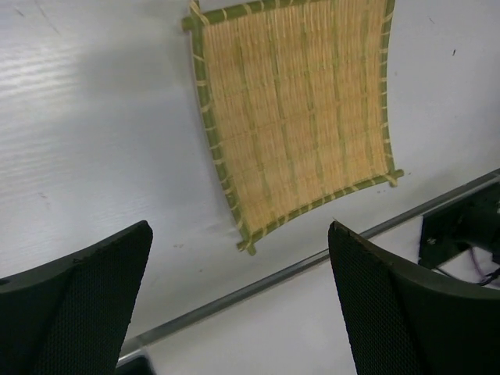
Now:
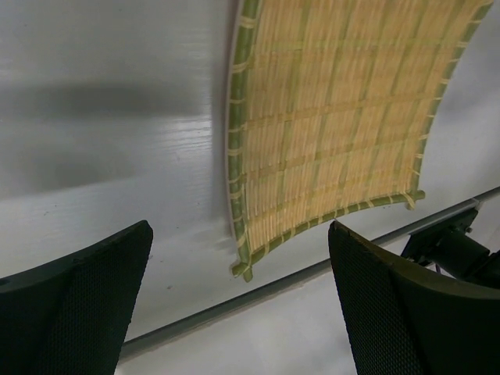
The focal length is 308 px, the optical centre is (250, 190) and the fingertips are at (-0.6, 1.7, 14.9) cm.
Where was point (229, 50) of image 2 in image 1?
[196, 99]
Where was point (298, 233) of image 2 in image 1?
[292, 218]
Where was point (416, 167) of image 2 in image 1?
[387, 150]
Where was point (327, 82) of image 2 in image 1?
[276, 103]
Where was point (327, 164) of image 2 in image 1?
[300, 161]
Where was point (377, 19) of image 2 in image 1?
[299, 54]
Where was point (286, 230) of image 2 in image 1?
[280, 216]
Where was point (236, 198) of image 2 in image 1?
[228, 193]
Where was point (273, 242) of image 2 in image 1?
[269, 226]
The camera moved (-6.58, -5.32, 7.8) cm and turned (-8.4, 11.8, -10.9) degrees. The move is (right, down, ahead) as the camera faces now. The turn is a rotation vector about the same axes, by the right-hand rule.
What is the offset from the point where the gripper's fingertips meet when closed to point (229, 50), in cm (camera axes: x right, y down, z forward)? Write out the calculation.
Same point in image 1: (196, 99)
Lens distortion: small
Without the rotation = (196, 99) rotated by (8.4, -11.8, 10.9) degrees = (147, 24)
Parallax in x = 147 − 229 = -82 px
Pixels from centre = 147 − 250 = -103 px
Depth = (focal length × move right − pixels from centre × move ahead) ÷ parallax = (308 × (-6.58) − (-103) × 7.8) ÷ (-82) = (-2026.64 − (-803.4)) ÷ (-82) = -1223.24 ÷ (-82) = 14.9 cm
Right of the camera = (x − centre x) × depth ÷ focal length = (229 − 250) × 14.9 ÷ 308 = -1.0 cm
Down from the camera = (y − centre y) × depth ÷ focal length = (50 − 190) × 14.9 ÷ 308 = -6.8 cm
Offset = (right, down, depth) − fingertips = (-1.0, -6.8, 14.9) − (-0.6, 1.7, 14.9) = (-0.4, -8.5, 0.0) cm
Would closing now pinch that exact spot? no
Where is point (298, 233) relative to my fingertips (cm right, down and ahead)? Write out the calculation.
Same point in image 1: (292, 218)
Lens distortion: small
Without the rotation = (292, 218) rotated by (8.4, -11.8, 10.9) degrees = (227, 174)
Parallax in x = 227 − 298 = -71 px
Pixels from centre = 227 − 250 = -23 px
Depth = (focal length × move right − pixels from centre × move ahead) ÷ parallax = (308 × (-6.58) − (-23) × 7.8) ÷ (-71) = (-2026.64 − (-179.4)) ÷ (-71) = -1847.24 ÷ (-71) = 26.0 cm
Right of the camera = (x − centre x) × depth ÷ focal length = (298 − 250) × 26.0 ÷ 308 = 4.1 cm
Down from the camera = (y − centre y) × depth ÷ focal length = (233 − 190) × 26.0 ÷ 308 = 3.6 cm
Offset = (right, down, depth) − fingertips = (4.1, 3.6, 26.0) − (-0.6, 1.7, 14.9) = (4.7, 1.9, 11.1) cm
Would closing now pinch that exact spot? no
